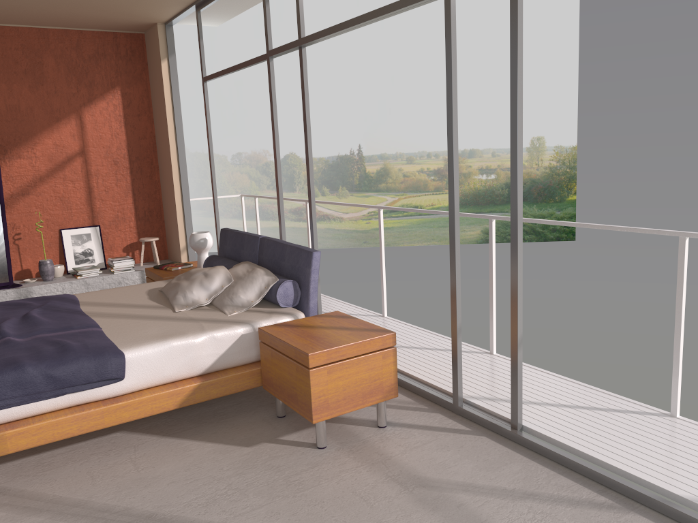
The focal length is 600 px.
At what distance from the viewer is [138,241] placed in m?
7.82

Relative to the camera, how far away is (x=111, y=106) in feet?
24.4

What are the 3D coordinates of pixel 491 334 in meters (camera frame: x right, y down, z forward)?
(1.02, 0.52, 4.36)

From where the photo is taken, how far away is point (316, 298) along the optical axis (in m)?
4.03

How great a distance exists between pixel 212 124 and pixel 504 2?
12076 mm

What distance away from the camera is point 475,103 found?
75.3 feet

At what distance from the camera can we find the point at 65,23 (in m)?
6.86

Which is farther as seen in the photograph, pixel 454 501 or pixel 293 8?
pixel 293 8

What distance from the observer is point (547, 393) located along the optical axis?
365cm

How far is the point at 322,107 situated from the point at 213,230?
6.74 m

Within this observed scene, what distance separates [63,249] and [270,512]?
5.74 m

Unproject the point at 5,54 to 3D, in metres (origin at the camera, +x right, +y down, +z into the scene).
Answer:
(-3.85, -2.33, 6.79)

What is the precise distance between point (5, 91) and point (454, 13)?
5773 mm

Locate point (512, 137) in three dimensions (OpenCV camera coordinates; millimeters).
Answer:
(809, -616, 2994)

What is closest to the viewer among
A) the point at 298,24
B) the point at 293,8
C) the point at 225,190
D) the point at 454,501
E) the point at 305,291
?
the point at 454,501

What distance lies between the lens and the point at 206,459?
10.6ft

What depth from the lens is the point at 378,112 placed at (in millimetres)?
23437

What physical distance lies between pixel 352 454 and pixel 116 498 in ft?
3.87

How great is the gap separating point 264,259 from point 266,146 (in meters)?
20.4

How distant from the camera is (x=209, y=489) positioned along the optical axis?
2.92m

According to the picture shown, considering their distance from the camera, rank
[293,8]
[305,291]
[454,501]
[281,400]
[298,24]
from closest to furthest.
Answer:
[454,501], [281,400], [305,291], [298,24], [293,8]

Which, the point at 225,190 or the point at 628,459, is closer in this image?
the point at 628,459

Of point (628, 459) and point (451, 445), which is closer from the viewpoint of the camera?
point (628, 459)
